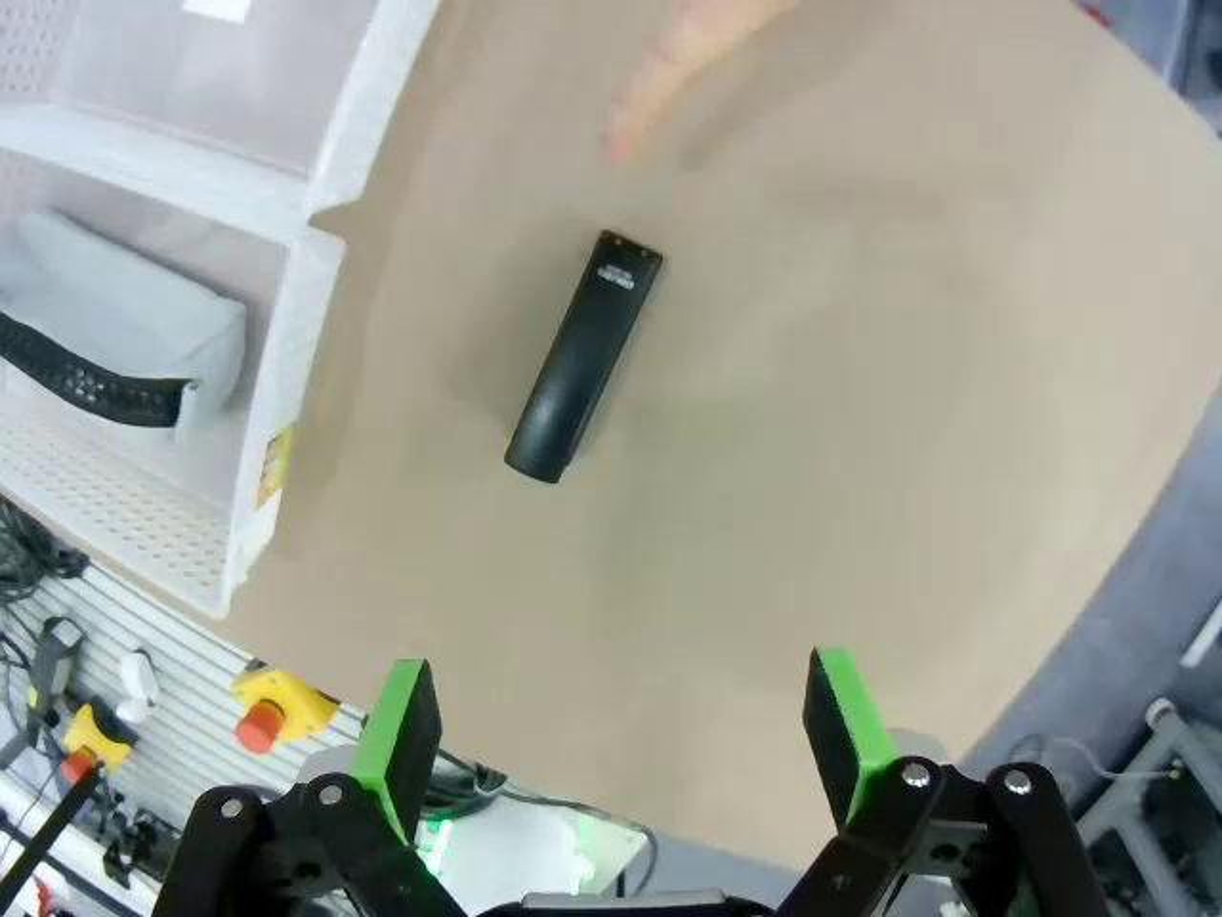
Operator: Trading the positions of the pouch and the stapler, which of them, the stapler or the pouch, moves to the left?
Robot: the stapler
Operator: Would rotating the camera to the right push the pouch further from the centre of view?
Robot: yes
